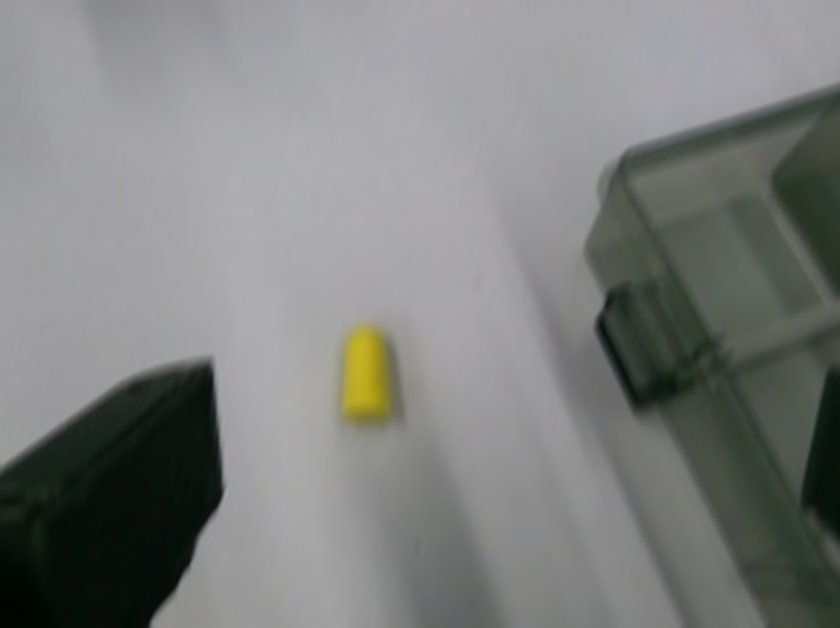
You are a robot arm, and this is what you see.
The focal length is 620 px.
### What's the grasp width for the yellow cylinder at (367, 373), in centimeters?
1.1

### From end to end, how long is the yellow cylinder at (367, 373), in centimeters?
2.4

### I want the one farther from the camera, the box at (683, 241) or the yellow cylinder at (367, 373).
box

